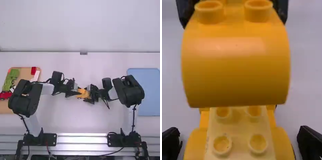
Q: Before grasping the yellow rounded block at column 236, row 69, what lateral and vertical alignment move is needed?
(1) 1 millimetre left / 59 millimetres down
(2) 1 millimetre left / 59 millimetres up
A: 2
